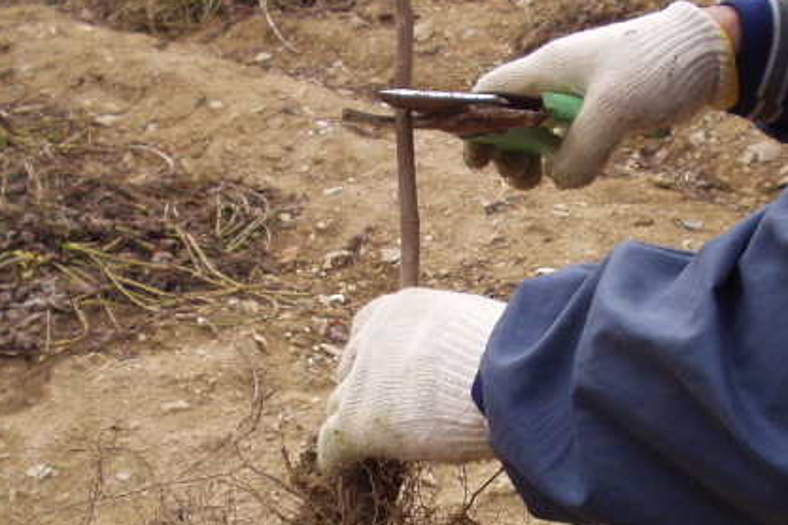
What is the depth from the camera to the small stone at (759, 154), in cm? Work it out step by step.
Opposite edges: (741, 156), (782, 152)
True size across the view ≈ 16.3 cm
Size in pixels = √((782 − 741)² + (156 − 152)²) = 41 px
Focal length ≈ 980 px
Depth = focal length × true size ÷ size in pixels = 980 × 16.3 ÷ 41 = 389.6 cm
